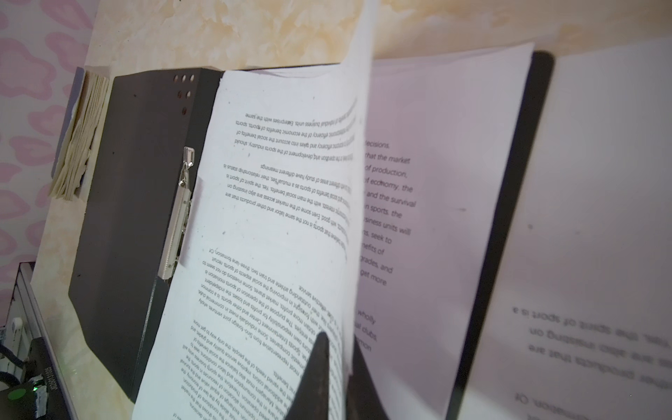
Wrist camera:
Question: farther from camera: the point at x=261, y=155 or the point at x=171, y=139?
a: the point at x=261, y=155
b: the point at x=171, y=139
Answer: b: the point at x=171, y=139

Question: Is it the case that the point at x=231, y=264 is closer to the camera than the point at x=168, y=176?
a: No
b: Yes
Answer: b: Yes

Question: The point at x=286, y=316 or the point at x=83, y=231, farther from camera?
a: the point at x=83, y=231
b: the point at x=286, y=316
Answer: a: the point at x=83, y=231

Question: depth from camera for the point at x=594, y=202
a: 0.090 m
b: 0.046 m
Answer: a: 0.090 m

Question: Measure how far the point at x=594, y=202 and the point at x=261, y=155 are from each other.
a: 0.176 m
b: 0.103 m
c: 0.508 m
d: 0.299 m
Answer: a: 0.176 m

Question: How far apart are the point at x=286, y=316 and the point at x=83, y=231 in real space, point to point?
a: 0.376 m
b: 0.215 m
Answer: a: 0.376 m

